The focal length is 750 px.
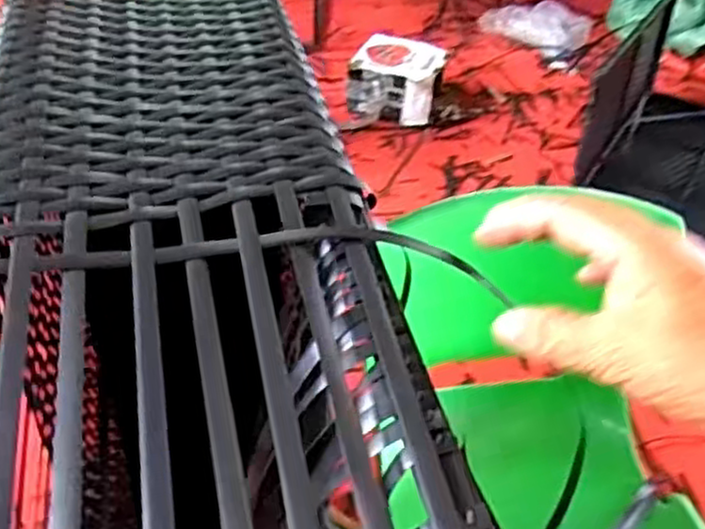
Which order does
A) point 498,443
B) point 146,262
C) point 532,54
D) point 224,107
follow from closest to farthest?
1. point 146,262
2. point 224,107
3. point 498,443
4. point 532,54

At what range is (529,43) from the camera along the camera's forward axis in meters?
2.055

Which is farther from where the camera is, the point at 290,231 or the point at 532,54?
the point at 532,54

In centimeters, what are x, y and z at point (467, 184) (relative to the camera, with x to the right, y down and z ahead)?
(24.1, -16.9, 157.5)

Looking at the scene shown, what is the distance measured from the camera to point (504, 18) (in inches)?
83.04

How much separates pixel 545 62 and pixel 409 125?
549 mm

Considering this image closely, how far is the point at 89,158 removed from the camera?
0.365 meters

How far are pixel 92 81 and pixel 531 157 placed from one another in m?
1.333

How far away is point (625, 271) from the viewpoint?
0.958 feet

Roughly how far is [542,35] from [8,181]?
1.916 meters

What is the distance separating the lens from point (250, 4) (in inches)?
20.20

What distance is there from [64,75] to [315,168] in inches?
6.58

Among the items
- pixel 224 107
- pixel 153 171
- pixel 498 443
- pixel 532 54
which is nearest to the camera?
pixel 153 171

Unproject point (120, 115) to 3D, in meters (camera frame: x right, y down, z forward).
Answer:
(-0.123, -0.079, 0.400)

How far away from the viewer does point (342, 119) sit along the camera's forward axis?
5.759 ft

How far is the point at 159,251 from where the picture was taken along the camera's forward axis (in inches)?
12.57

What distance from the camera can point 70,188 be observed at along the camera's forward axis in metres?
0.347

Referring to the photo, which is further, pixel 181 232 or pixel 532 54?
pixel 532 54

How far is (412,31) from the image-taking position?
2.172m

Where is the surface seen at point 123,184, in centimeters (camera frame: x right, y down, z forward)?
(-10.7, -3.7, 35.2)

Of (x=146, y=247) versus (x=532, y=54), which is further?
(x=532, y=54)

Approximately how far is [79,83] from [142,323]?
0.195 metres

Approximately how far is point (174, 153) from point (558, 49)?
1849 millimetres
